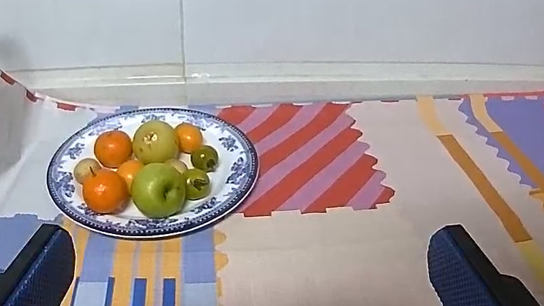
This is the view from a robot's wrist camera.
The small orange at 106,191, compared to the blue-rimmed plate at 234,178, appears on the left side in the image.
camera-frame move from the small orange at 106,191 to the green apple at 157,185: 48 mm right, 8 mm up and 1 mm back
